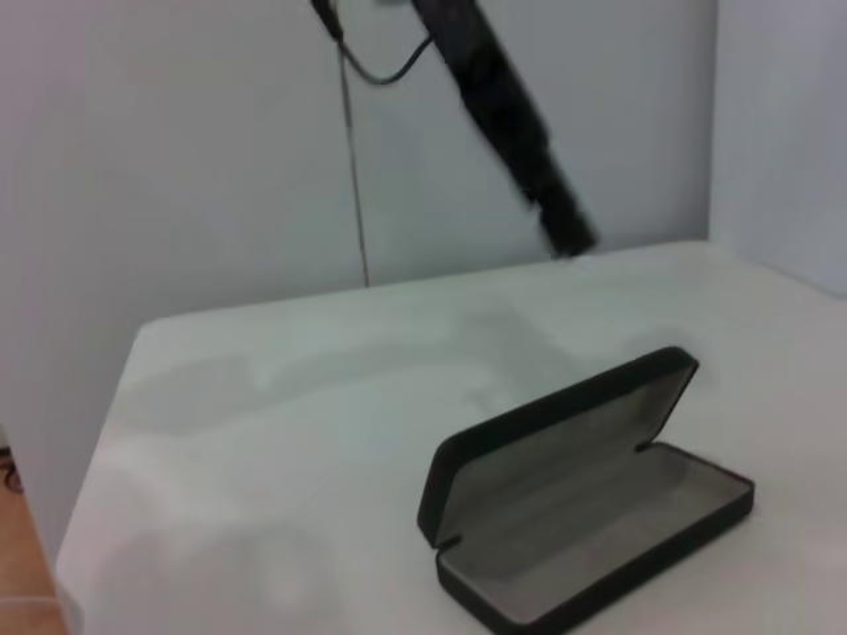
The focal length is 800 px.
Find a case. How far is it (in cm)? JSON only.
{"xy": [557, 503], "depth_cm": 44.3}
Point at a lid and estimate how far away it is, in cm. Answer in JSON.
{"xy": [610, 416], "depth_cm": 42.0}
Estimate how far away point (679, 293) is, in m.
0.770
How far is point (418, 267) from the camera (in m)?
0.856
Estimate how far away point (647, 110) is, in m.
0.851
